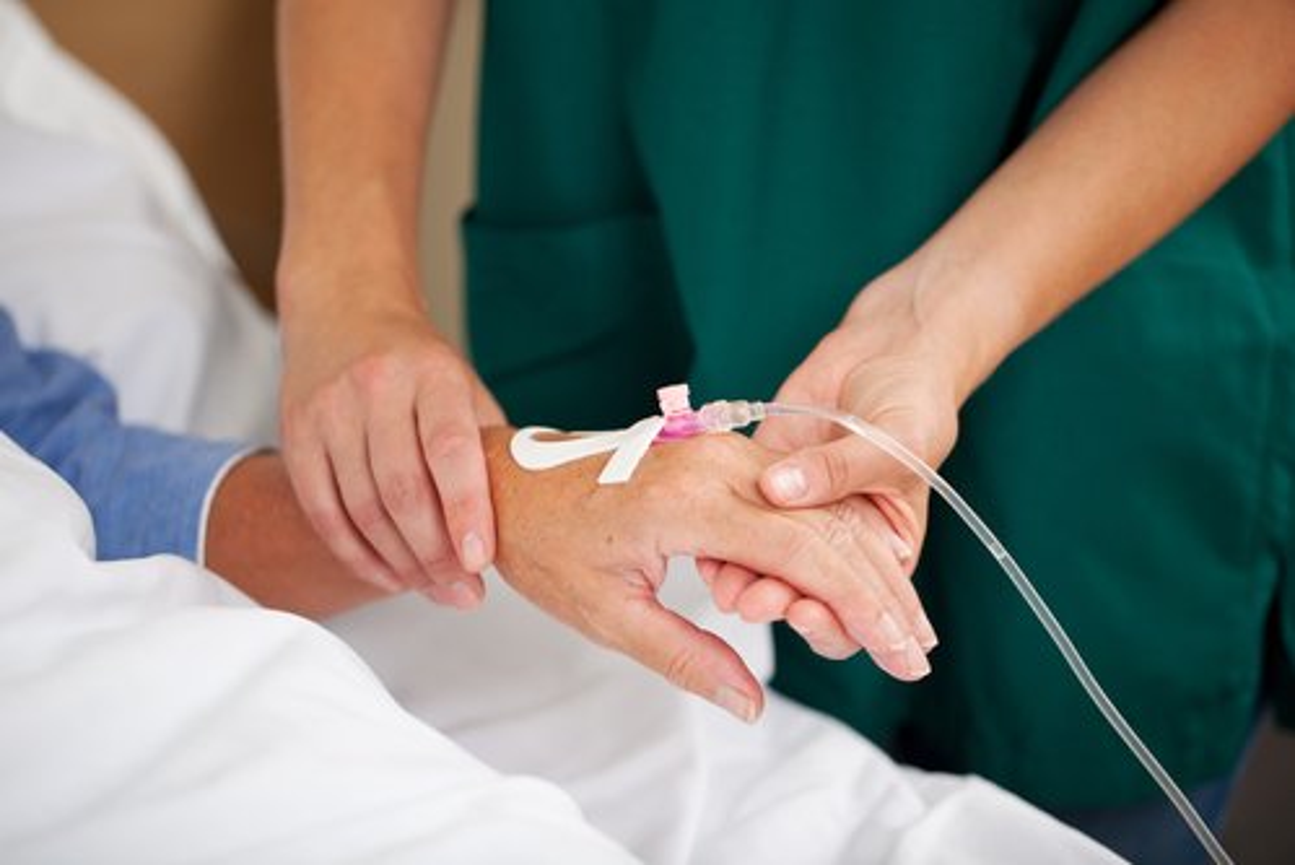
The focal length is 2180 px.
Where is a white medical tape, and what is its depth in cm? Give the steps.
Location: (587, 448)
Edge pixels: (509, 450), (655, 440)
Span in the image = sqrt((655 - 509)**2 + (450 - 440)**2) = 146 px
Actual span ~ 4.6 cm
Distance from the camera = focal length * actual span / span in the image = 2180 * 4.6 / 146 = 68.7 cm
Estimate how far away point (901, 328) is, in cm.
70.9
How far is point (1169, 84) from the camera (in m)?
0.724
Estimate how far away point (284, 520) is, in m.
0.767
